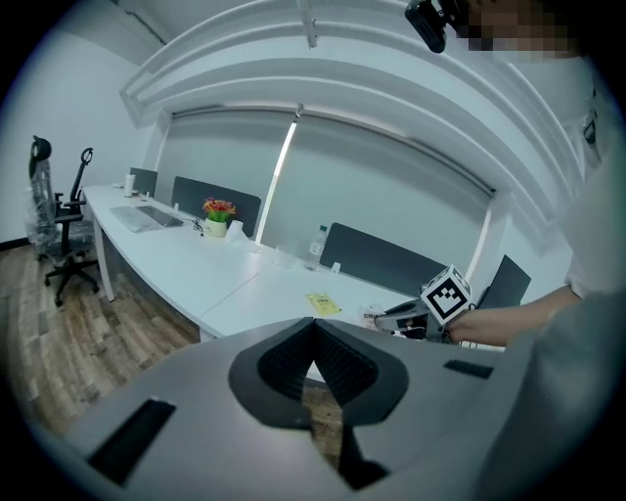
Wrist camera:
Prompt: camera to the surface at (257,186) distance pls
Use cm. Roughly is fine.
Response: 106 centimeters

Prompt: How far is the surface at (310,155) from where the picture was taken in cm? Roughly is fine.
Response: 96 centimeters

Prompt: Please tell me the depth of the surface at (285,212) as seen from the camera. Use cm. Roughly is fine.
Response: 106 centimeters

